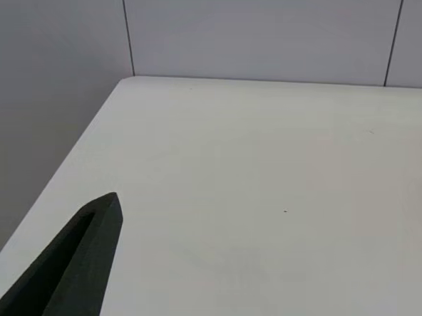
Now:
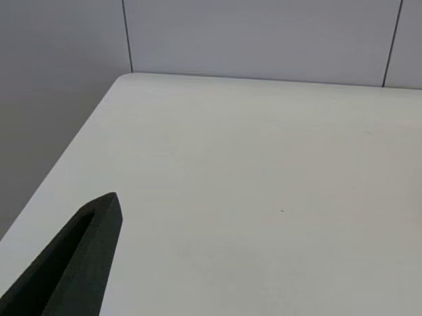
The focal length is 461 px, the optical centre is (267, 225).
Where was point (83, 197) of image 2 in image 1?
[85, 199]
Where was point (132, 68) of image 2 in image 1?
[133, 71]
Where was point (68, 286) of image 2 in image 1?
on the gripper
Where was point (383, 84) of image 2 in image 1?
[384, 83]
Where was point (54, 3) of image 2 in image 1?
[56, 8]
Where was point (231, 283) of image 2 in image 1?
[233, 284]
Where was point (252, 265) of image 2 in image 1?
[255, 265]
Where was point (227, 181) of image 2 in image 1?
[229, 183]
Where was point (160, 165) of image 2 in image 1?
[162, 167]
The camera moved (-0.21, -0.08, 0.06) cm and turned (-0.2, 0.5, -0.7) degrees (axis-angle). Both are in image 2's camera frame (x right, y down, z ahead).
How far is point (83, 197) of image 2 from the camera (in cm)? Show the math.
In image 1: (85, 199)
Lens distortion: small
Without the rotation = (85, 199) rotated by (0.2, -0.5, 0.7) degrees = (81, 195)
Disparity in x = 81 - 83 = -2 px, too small to triangulate
Depth by eye ~ 44.1 cm
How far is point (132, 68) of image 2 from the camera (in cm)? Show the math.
In image 1: (133, 71)
Lens distortion: small
Without the rotation = (133, 71) rotated by (0.2, -0.5, 0.7) degrees = (130, 67)
Disparity in x = 130 - 132 = -2 px, too small to triangulate
Depth by eye ~ 67.7 cm
